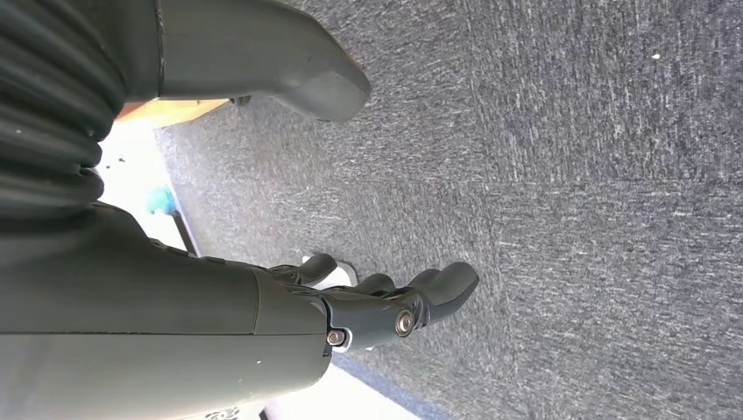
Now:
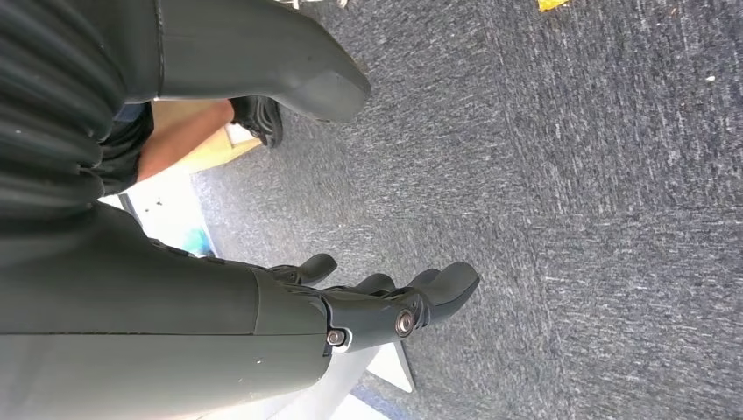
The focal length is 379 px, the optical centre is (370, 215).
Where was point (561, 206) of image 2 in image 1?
[516, 175]
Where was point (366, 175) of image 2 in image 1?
[334, 137]
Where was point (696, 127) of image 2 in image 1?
[640, 103]
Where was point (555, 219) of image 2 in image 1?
[511, 186]
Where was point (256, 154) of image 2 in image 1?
[223, 112]
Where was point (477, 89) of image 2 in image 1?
[445, 55]
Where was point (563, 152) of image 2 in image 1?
[522, 122]
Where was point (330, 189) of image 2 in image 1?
[299, 150]
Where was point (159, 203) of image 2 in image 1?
[122, 160]
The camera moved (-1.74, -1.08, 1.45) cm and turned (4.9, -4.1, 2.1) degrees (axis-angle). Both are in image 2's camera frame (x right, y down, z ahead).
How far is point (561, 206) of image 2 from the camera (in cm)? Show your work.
Same point in image 1: (516, 175)
Lens distortion: small
Corrected for the turn = (516, 175) rotated by (-4.9, 4.1, -2.1) degrees = (546, 201)
Shift in x = 546 - 561 = -15 px
Pixels from centre = 546 - 370 = 176 px
Depth = (focal length * move right - pixels from centre * move ahead) / shift = (379 * (-1.74) - 176 * 1.45) / (-15) = (-659.46 - 255.2) / (-15) = -914.66 / (-15) = 61.0 cm
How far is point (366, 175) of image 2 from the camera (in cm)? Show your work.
Same point in image 1: (334, 137)
Lens distortion: small
Corrected for the turn = (334, 137) rotated by (-4.9, 4.1, -2.1) degrees = (359, 171)
Shift in x = 359 - 366 = -7 px, too small to triangulate
Depth by eye ≈ 101.3 cm
